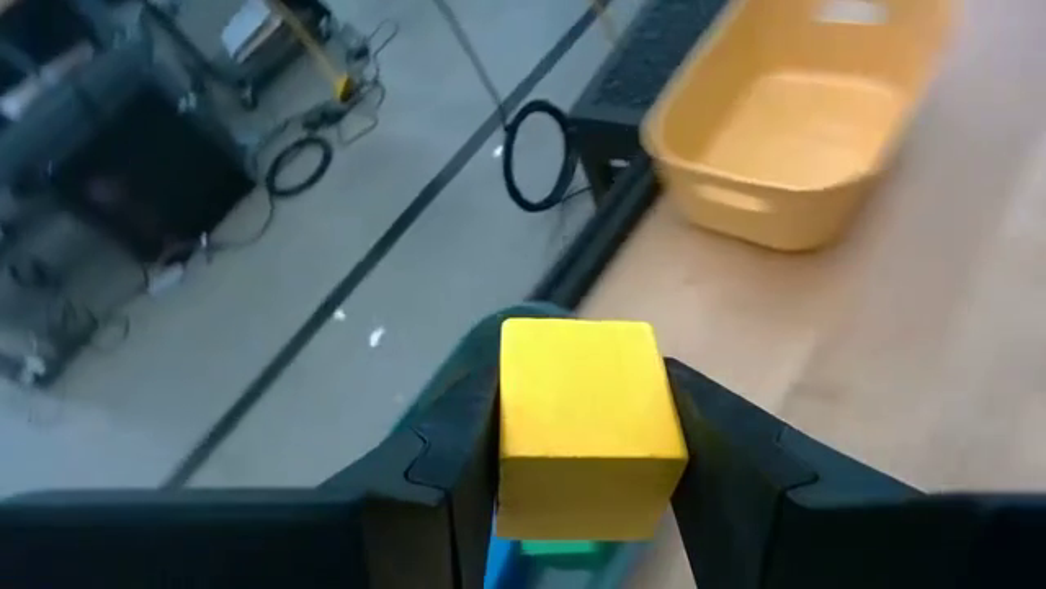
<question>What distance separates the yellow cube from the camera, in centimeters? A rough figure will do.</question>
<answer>9</answer>
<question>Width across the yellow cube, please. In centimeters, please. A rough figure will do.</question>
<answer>3</answer>
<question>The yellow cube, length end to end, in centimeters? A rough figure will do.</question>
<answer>4</answer>
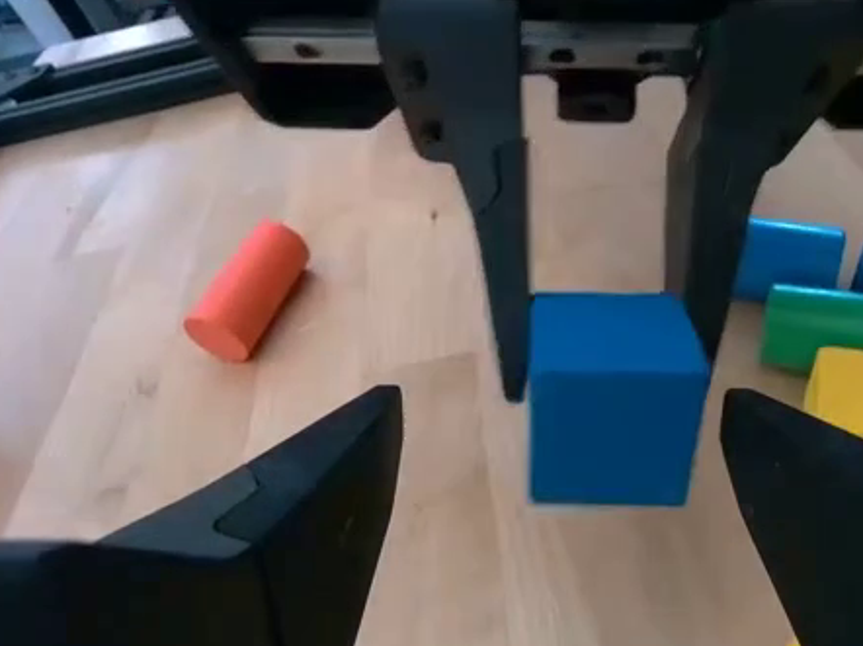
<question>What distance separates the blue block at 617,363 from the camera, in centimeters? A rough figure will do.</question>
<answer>10</answer>
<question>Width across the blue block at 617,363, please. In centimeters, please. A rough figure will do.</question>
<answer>3</answer>
